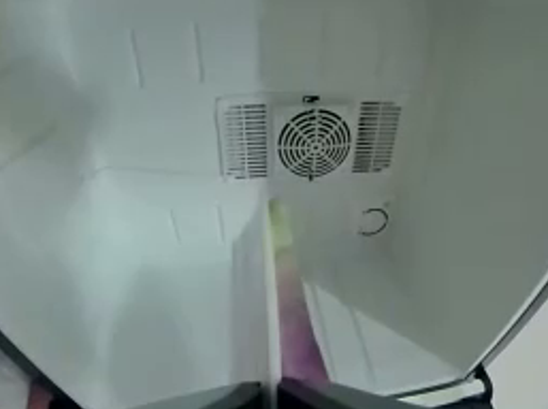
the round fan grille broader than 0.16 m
no
